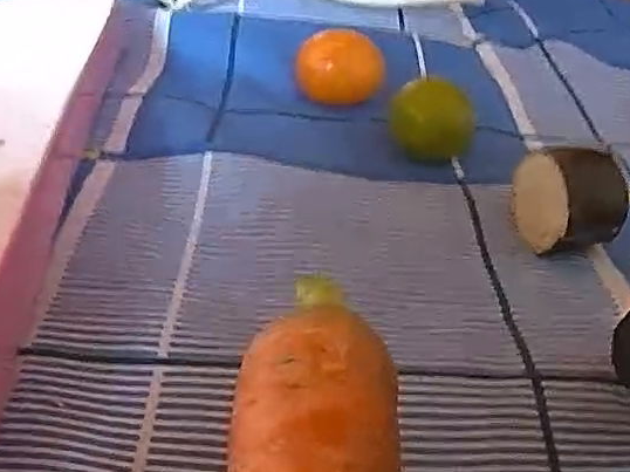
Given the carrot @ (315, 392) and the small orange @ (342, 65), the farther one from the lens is the small orange.
